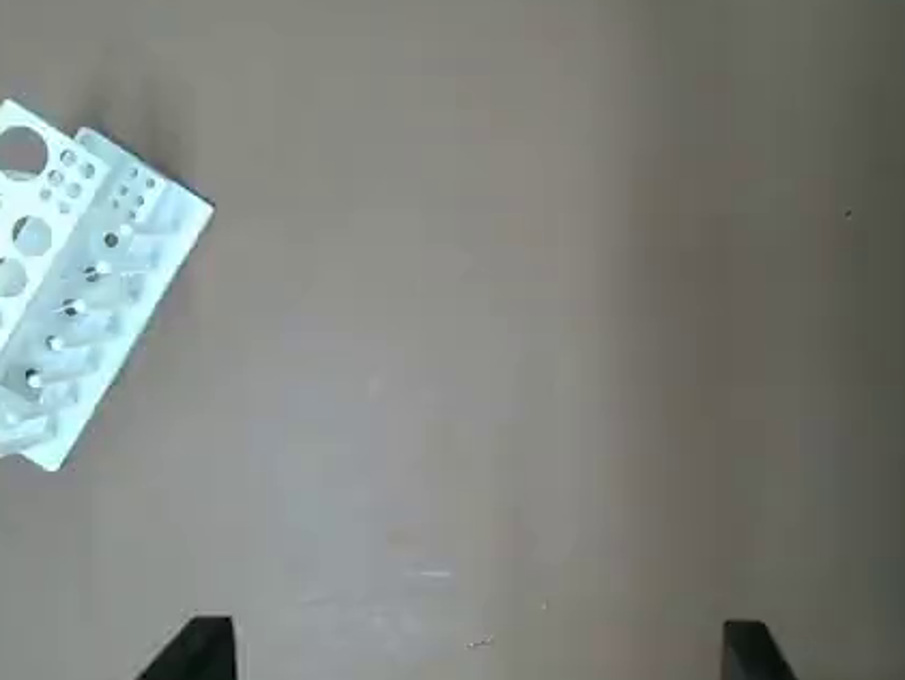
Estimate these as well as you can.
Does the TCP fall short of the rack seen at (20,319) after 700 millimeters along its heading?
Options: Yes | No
No

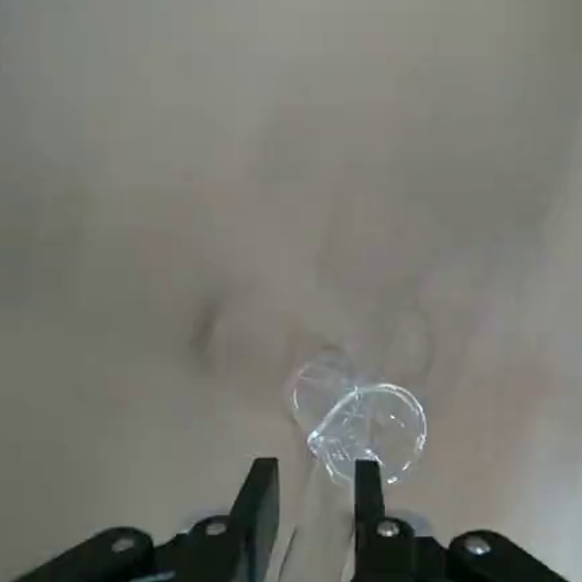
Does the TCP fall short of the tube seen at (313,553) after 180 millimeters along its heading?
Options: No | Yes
No

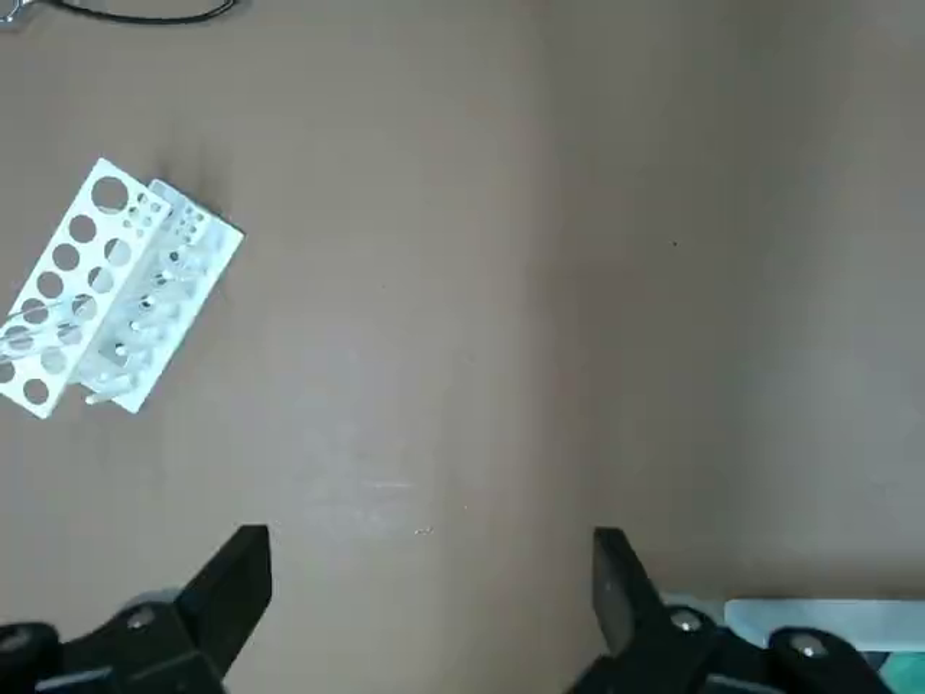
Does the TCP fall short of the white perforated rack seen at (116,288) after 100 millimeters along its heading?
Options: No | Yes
Yes

